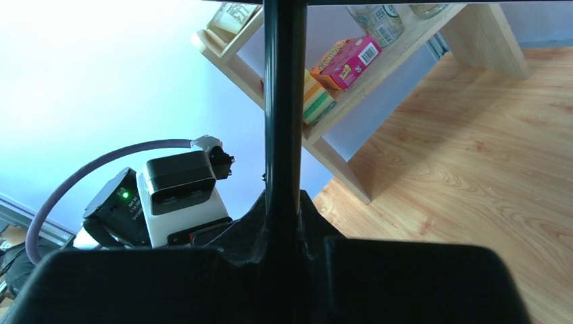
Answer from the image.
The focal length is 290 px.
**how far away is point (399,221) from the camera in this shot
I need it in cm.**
Around 55.0 centimeters.

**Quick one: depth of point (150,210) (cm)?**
19.9 centimeters.

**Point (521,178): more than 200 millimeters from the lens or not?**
Yes.

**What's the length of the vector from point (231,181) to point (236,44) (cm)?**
Close to 39.7 centimeters.

